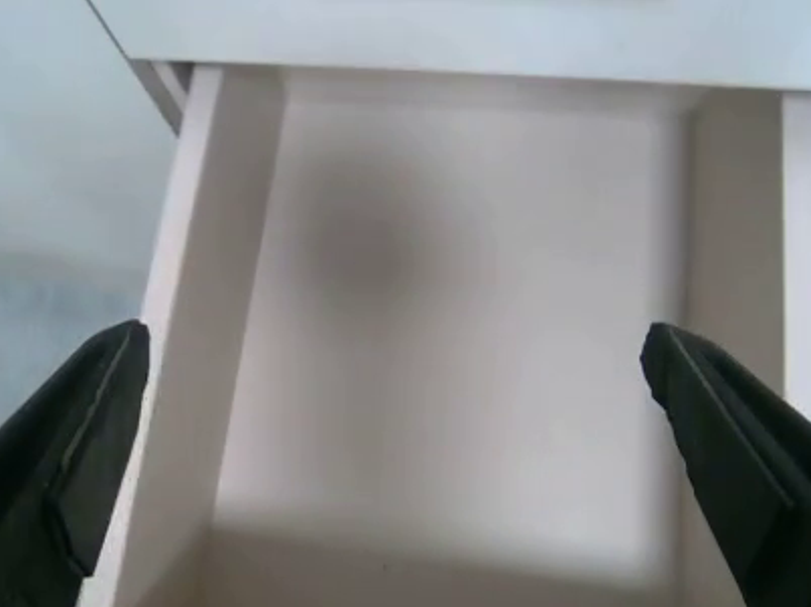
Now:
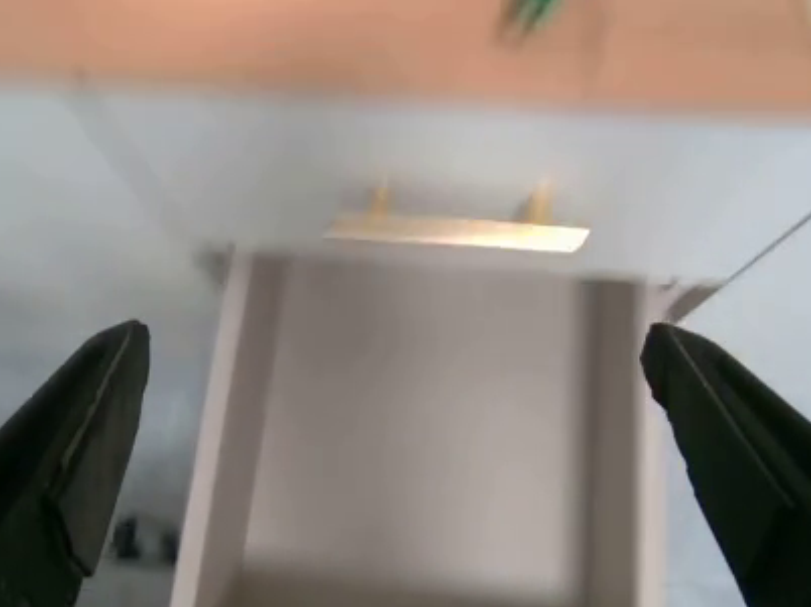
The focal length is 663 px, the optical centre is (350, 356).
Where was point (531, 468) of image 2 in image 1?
[603, 396]
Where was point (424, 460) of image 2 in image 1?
[456, 385]
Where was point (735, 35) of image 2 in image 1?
out of view
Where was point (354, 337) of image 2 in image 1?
[363, 224]
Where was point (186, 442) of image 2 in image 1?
hidden
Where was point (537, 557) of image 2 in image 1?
[612, 519]
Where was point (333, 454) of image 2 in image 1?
[334, 377]
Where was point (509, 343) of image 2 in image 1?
[573, 228]
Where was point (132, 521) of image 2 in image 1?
hidden
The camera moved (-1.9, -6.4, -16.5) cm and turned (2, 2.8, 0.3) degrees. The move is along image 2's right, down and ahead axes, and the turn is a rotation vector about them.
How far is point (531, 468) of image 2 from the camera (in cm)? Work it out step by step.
Same point in image 1: (603, 396)
Lens distortion: small
With the camera's turn undone = (603, 396) rotated by (-2, -2.8, -0.3) degrees = (567, 417)
Shift in y = 417 - 468 = -51 px
Pixels from centre = 417 - 356 = 61 px
Depth = (focal length · move down - pixels from centre · move ahead) / shift = (663 · (-6.4) - 61 · (-16.5)) / (-51) = (-4243.2 - (-1006.5)) / (-51) = -3236.7 / (-51) = 63.5 cm
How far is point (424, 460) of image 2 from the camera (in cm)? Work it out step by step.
Same point in image 1: (456, 385)
Lens distortion: small
With the camera's turn undone = (456, 385) rotated by (-2, -2.8, -0.3) degrees = (423, 407)
Shift in y = 407 - 460 = -53 px
Pixels from centre = 407 - 356 = 51 px
Depth = (focal length · move down - pixels from centre · move ahead) / shift = (663 · (-6.4) - 51 · (-16.5)) / (-53) = (-4243.2 - (-841.5)) / (-53) = -3401.7 / (-53) = 64.2 cm
